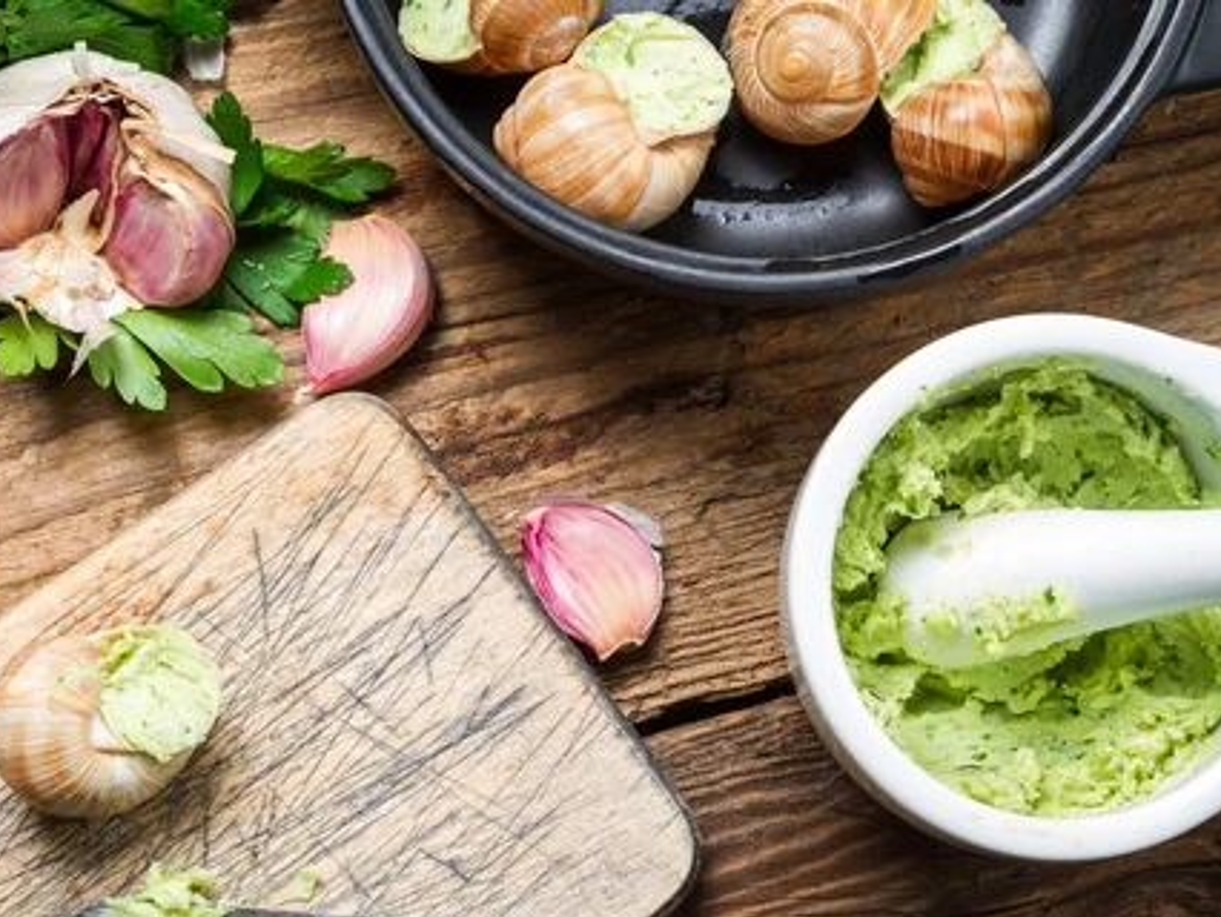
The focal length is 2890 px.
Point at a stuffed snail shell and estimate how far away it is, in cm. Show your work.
Location: (620, 121)
Edge pixels: (528, 181), (717, 55)
Size in the image = sqrt((717 - 528)^2 + (181 - 55)^2) = 227 px
Physical size ≈ 4.1 cm
Distance from the camera = focal length * physical size / size in the image = 2890 * 4.1 / 227 = 52.2 cm
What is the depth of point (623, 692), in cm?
55.0
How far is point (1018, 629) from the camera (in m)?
0.49
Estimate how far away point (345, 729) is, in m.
0.53
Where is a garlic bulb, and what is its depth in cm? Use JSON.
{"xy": [78, 190], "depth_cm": 52.7}
